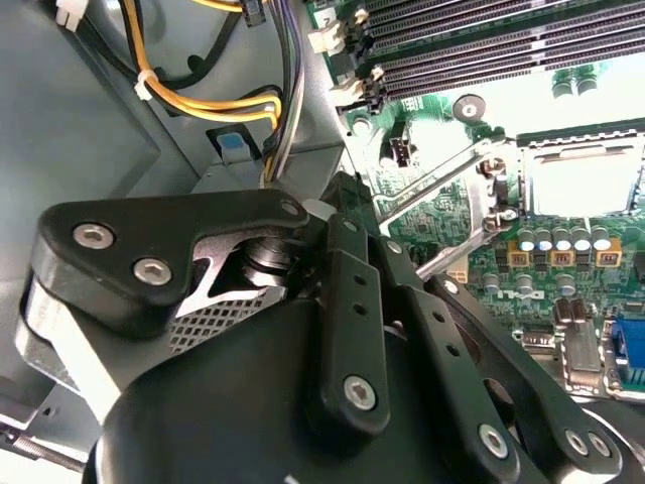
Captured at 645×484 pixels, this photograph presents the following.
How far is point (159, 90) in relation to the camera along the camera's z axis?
124 millimetres

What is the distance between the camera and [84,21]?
173 millimetres

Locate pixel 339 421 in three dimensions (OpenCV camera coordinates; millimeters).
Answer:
(3, 27, 59)

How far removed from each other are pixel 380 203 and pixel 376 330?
12.8cm

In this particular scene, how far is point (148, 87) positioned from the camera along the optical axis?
125 millimetres

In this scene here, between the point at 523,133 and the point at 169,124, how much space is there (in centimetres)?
17.3

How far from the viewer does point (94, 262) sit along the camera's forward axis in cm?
6.9

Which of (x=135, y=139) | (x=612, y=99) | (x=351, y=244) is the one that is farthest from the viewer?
(x=135, y=139)

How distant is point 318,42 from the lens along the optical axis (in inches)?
5.10

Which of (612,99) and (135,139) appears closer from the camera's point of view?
(612,99)

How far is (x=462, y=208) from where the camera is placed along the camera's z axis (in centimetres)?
19.1

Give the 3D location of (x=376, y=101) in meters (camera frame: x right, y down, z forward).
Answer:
(0.020, -0.050, 0.144)

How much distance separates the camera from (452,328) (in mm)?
94

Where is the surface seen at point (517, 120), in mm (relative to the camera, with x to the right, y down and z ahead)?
(75, -45, 151)

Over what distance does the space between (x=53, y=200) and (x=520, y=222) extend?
0.675ft

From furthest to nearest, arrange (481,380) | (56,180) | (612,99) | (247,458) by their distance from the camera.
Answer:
(56,180)
(612,99)
(481,380)
(247,458)

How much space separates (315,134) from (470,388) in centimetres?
14.5

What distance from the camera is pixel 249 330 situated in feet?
0.248

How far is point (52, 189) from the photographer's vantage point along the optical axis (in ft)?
0.533

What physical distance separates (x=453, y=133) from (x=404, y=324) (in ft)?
0.313

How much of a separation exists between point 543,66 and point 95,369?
148 millimetres

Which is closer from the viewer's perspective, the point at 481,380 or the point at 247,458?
the point at 247,458

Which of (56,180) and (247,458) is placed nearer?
(247,458)
